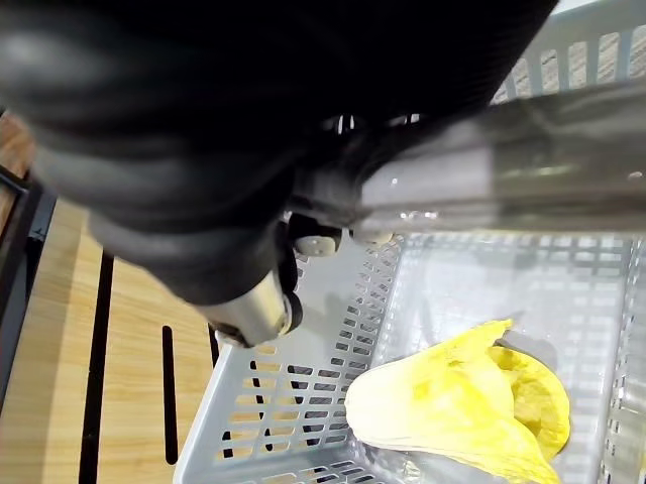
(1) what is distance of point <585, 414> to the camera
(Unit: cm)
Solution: 23.6 centimetres.
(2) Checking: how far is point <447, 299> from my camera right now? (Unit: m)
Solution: It's roughly 0.320 metres from the lens.
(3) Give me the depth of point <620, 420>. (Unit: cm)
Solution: Approximately 22.0 centimetres.
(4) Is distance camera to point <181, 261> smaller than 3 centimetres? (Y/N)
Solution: N
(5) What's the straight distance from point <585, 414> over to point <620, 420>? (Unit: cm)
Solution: The distance is about 2.1 centimetres.
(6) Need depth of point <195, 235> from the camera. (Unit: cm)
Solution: 6.1 centimetres from the camera.
